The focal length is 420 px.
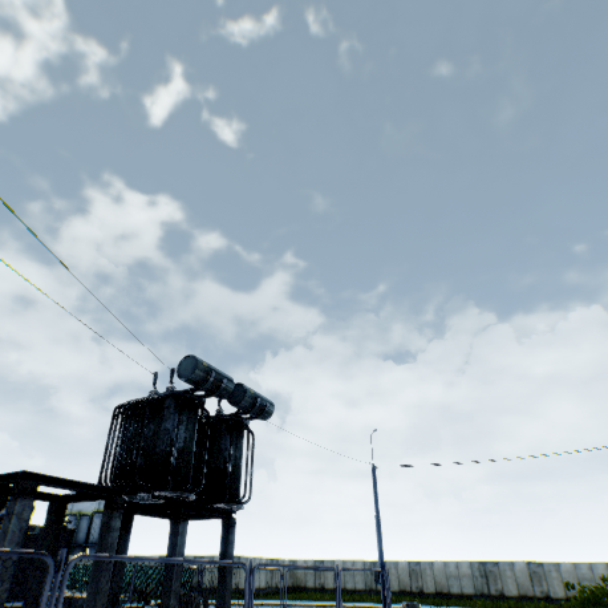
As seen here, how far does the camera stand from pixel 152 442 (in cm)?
1149

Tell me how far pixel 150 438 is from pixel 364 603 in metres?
30.1

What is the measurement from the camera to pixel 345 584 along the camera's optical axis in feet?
144

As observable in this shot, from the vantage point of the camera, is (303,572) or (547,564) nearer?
(547,564)

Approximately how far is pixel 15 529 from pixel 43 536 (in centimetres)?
310

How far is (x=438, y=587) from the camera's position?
1582 inches

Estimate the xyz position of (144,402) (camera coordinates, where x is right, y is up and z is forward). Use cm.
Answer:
(-463, -302, 1169)

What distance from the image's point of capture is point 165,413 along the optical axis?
1182cm

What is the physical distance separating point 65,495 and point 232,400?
5.42 metres

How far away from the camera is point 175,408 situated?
38.8ft

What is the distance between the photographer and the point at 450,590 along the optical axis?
39.7 m

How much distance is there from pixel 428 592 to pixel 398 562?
376cm

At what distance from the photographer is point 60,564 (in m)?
4.29

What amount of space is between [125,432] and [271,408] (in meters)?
4.99

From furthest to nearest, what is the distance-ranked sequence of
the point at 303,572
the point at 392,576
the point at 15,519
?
the point at 303,572, the point at 392,576, the point at 15,519

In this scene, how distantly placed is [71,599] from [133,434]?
19.0 metres

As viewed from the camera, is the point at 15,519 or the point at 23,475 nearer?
the point at 15,519

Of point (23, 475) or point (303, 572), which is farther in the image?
point (303, 572)

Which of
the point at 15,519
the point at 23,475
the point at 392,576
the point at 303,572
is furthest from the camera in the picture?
the point at 303,572

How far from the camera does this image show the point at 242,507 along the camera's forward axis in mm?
12616

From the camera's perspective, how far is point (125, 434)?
12.2 m

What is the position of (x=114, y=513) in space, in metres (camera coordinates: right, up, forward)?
(-4.29, -4.85, 8.90)

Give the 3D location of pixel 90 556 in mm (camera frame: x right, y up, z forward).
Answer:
(-2540, -3069, 4614)
